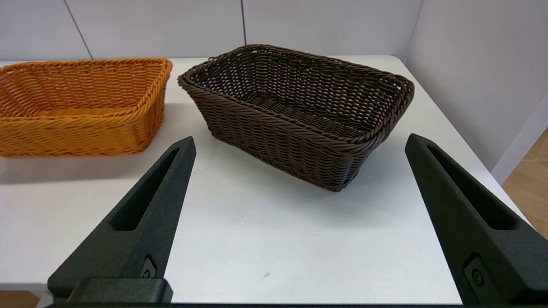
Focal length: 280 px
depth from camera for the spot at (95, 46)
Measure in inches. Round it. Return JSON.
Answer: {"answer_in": 28}
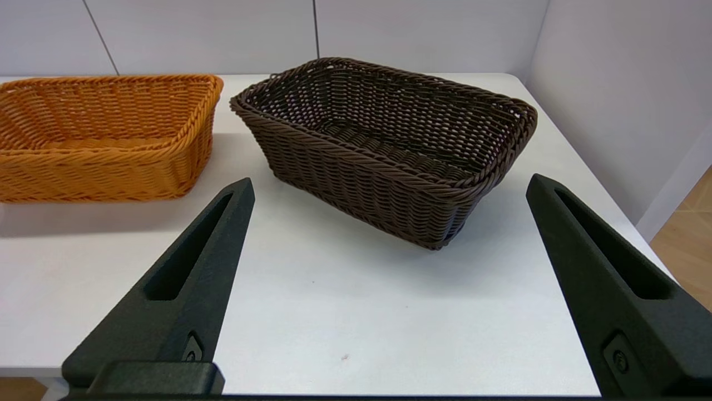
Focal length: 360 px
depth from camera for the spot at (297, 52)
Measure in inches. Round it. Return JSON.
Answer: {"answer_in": 27}
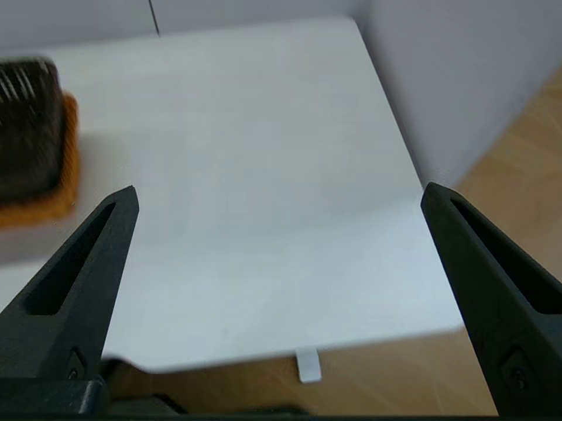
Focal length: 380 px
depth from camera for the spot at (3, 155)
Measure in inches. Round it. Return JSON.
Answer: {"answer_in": 19}
